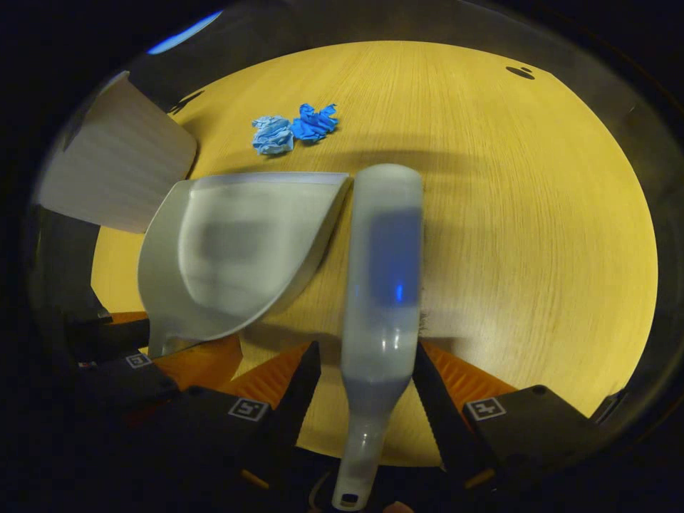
<question>between the surface at column 291, row 333 and the surface at column 301, row 166 which is further from camera
1: the surface at column 291, row 333
2: the surface at column 301, row 166</question>
<answer>2</answer>
<question>how far apart the surface at column 244, row 246 and the surface at column 291, row 333
1: 15 cm
2: 3 cm
3: 9 cm
4: 5 cm</question>
<answer>3</answer>
<question>Depth reading at the surface at column 520, row 159?
1: 137 cm
2: 65 cm
3: 30 cm
4: 14 cm</question>
<answer>4</answer>
<question>What's the distance between the surface at column 520, row 159 and the surface at column 321, row 145?
1: 11 cm
2: 19 cm</question>
<answer>2</answer>
<question>The surface at column 286, row 188 is how far from the surface at column 209, row 221?
1: 13 cm
2: 9 cm</question>
<answer>2</answer>
<question>Camera-to-surface at column 209, row 221 range?
1: 85 cm
2: 10 cm
3: 41 cm
4: 20 cm</question>
<answer>4</answer>
<question>Does the surface at column 321, row 145 fall at a range of less than 10 cm from the camera?
1: No
2: Yes</question>
<answer>1</answer>
<question>How much distance separates the camera from the surface at column 244, row 246?
1: 18 cm
2: 29 cm</question>
<answer>1</answer>
